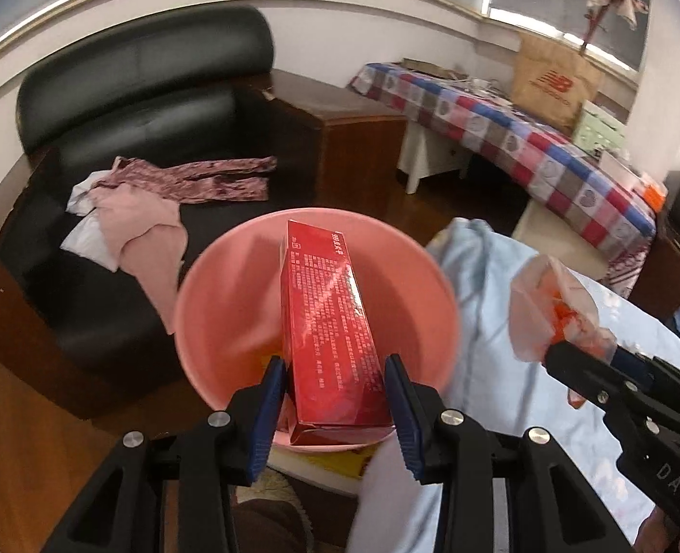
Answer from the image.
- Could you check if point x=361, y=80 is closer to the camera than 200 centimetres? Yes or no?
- yes
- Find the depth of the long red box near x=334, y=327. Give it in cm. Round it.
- 13 centimetres
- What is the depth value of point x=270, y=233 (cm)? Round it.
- 29 centimetres
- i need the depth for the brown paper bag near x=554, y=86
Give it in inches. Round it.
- 31 inches
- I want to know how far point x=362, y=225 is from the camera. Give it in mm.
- 298 millimetres
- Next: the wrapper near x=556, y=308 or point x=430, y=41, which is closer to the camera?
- the wrapper near x=556, y=308
